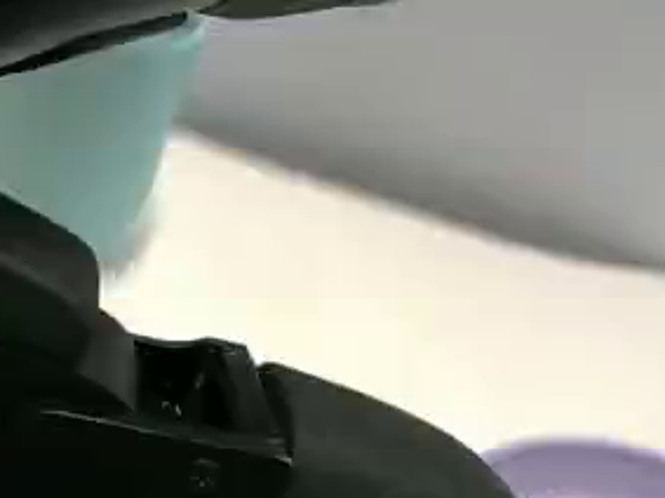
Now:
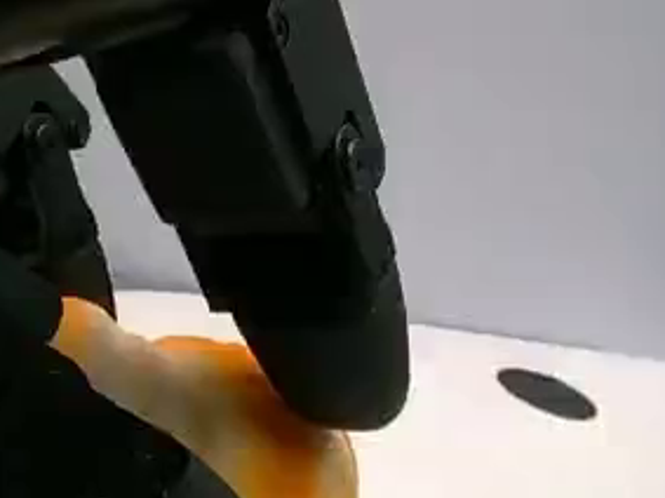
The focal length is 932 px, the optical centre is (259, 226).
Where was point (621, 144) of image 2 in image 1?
out of view
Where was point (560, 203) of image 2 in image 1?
out of view
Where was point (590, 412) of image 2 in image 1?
out of view
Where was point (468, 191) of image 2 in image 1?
out of view
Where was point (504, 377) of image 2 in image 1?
out of view
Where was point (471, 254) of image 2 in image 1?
out of view
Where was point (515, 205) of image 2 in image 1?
out of view
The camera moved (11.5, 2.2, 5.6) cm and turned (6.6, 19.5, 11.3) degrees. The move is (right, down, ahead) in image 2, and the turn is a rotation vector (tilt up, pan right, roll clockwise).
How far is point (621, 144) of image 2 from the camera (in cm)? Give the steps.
Match in image 1: out of view, so can't triangulate
Estimated depth: about 51.3 cm
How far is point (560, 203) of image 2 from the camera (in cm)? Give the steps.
Match in image 1: out of view, so can't triangulate
Estimated depth: about 51.9 cm
